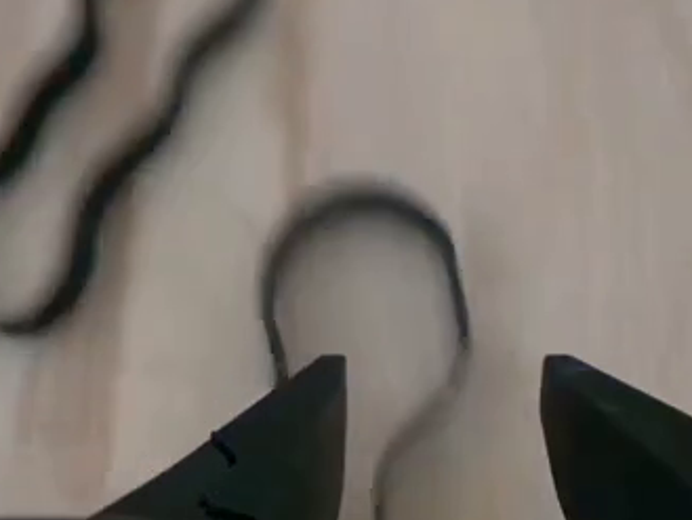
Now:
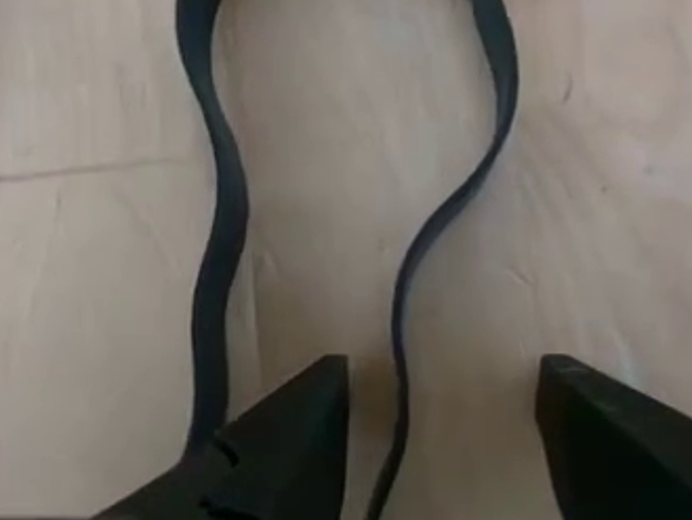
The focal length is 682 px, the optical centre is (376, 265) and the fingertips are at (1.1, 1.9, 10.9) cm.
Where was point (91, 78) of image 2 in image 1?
[196, 309]
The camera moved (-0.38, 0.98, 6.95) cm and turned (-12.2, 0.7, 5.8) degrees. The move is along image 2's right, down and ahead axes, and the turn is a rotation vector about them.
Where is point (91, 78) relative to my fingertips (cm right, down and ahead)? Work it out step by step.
Same point in image 1: (196, 309)
Lens distortion: small
With the camera's turn undone = (196, 309) rotated by (12.2, -0.7, -5.8) degrees = (184, 182)
Parallax in y = 182 − 78 = 104 px
Pixels from centre = 182 − 265 = -83 px
Depth = (focal length × move down − pixels from centre × move ahead) / parallax = (682 × 0.98 − (-83) × 6.95) / 104 = (668.36 − (-576.85)) / 104 = 1245.21 / 104 = 12.0 cm
Right of the camera = (x − centre x) × depth / focal length = (91 − 376) × 12.0 / 682 = -5.0 cm
Down from the camera = (y − centre y) × depth / focal length = (78 − 265) × 12.0 / 682 = -3.3 cm
From the fingertips = (right, down, depth) − fingertips = (-5.0, -3.3, 12.0) − (1.1, 1.9, 10.9) = (-6.1, -5.2, 1.1) cm
Would closing now pinch that exact spot? no
